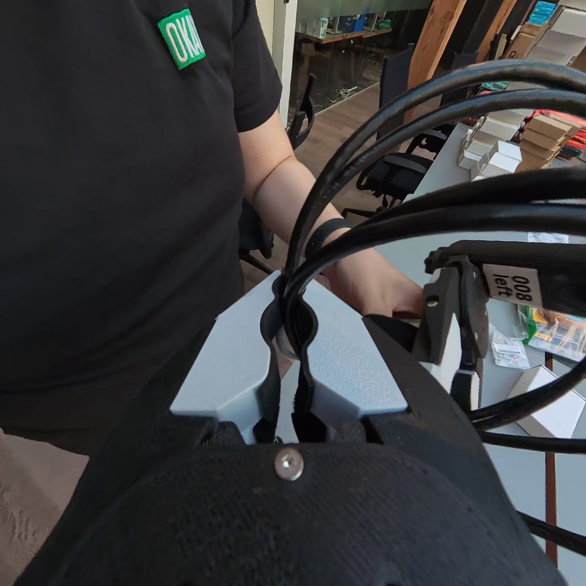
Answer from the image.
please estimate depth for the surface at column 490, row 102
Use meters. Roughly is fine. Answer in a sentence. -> The range from the camera to the surface at column 490, row 102 is 0.09 meters.
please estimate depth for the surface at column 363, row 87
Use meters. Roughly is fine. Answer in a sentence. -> The range from the camera to the surface at column 363, row 87 is 4.38 meters.
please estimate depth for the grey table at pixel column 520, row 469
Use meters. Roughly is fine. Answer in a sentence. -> The range from the camera to the grey table at pixel column 520, row 469 is 0.53 meters.
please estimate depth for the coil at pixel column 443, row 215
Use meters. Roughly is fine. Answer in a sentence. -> The range from the camera to the coil at pixel column 443, row 215 is 0.06 meters.
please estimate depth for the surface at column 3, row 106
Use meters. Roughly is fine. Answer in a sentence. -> The range from the camera to the surface at column 3, row 106 is 0.13 meters.
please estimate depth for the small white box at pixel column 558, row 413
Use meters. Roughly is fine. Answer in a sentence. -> The range from the camera to the small white box at pixel column 558, row 413 is 0.56 meters.
